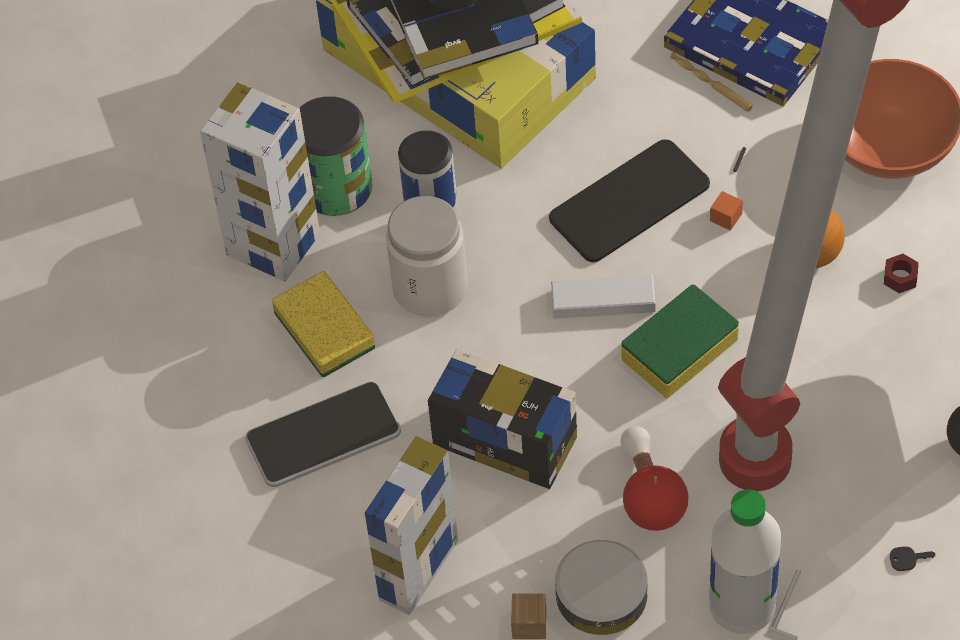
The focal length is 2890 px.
Question: How far does the camera sit from the box at (751, 42)? A rough figure will do. Answer in a sentence.
Answer: The distance between the lens and the box at (751, 42) is 10 feet.

Question: Please tell me the depth of the phone at (322, 434) as seen from the camera. A rough figure will do. Answer in a sentence.
Answer: In camera coordinates, the phone at (322, 434) has a depth of 9 feet.

Question: Let me know the depth of the sponge at (680, 340). A rough figure will do. Answer in a sentence.
Answer: The sponge at (680, 340) is at a depth of 9 feet.

Question: In three-dimensional space, how far apart are the surface at (676, 266) and the box at (751, 42)? A rough figure will do. Answer in a sentence.
Answer: The surface at (676, 266) and the box at (751, 42) sit about 1 foot from each other.

